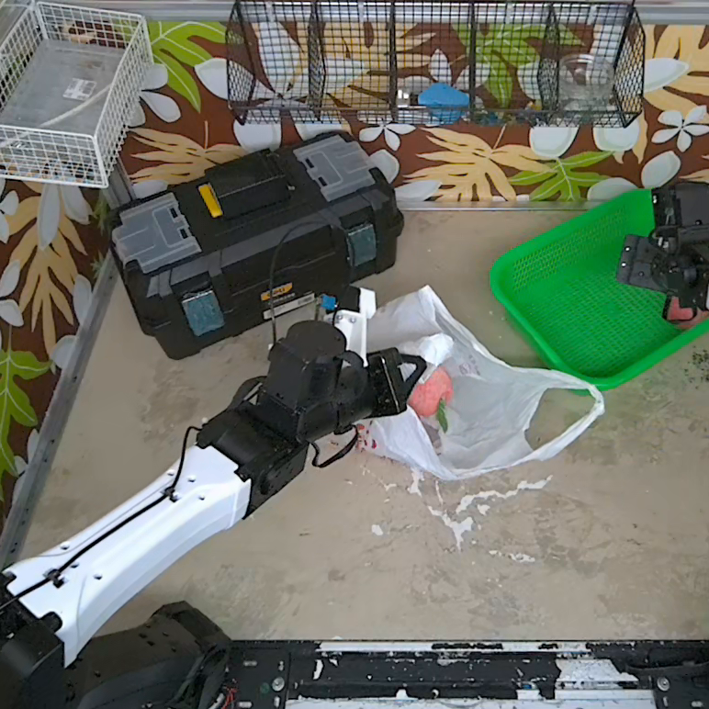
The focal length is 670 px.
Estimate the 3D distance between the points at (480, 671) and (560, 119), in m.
0.709
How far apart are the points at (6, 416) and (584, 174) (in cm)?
98.4
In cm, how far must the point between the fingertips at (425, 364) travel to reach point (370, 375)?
10.3
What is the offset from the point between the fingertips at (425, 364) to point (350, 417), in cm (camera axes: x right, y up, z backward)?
-7.8, -3.9, 10.9
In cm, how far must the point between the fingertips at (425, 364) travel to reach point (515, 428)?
17.2
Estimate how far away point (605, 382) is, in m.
0.899
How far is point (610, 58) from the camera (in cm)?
99.0
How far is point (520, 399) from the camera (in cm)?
89.1
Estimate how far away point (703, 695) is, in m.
0.748
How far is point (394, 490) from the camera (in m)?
0.902
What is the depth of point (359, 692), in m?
0.759
